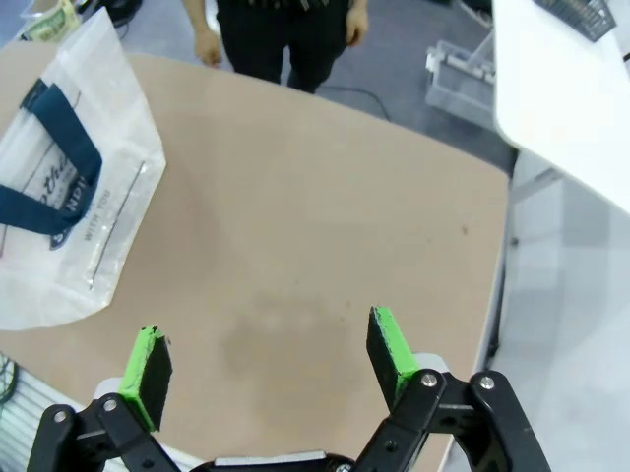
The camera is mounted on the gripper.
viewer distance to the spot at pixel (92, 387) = 45.9 cm.
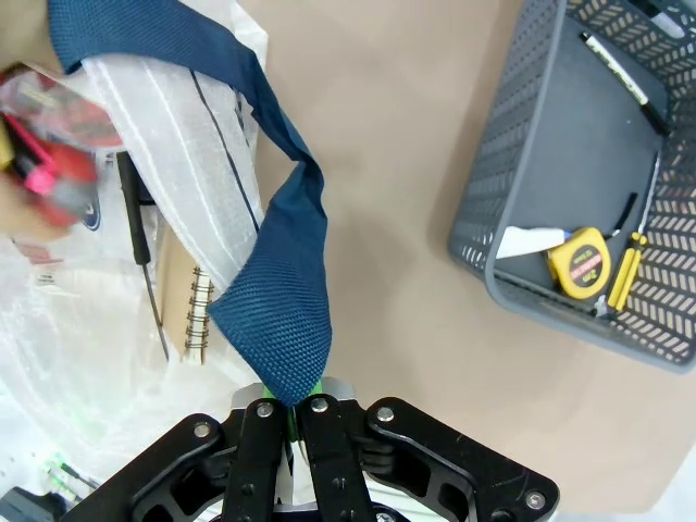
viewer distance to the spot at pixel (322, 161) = 33.6 cm.
